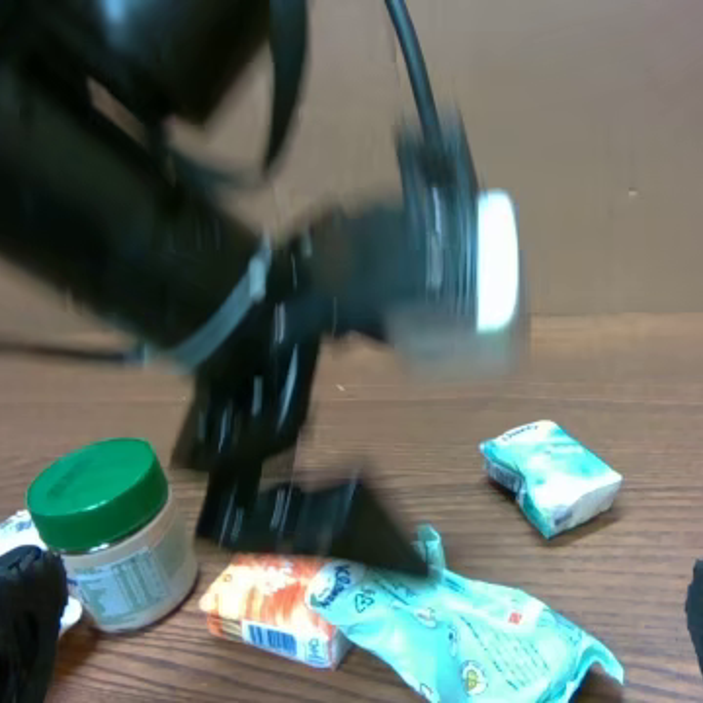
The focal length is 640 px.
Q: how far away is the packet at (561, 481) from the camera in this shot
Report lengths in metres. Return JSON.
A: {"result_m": 0.347}
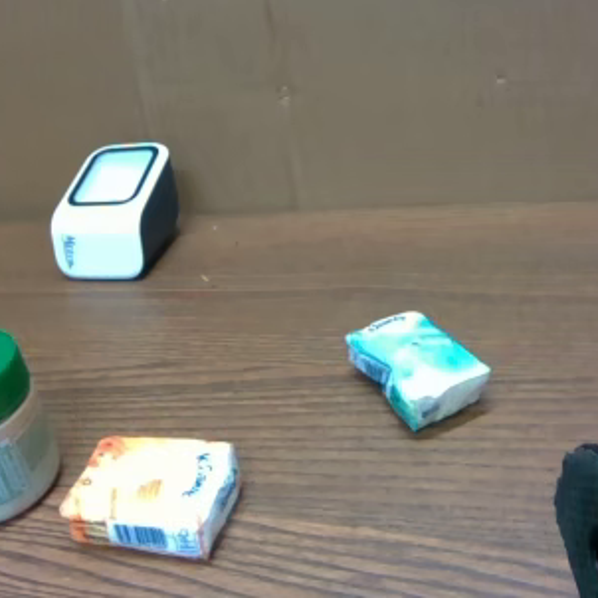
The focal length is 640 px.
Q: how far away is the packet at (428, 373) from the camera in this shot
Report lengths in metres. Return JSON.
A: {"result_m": 0.346}
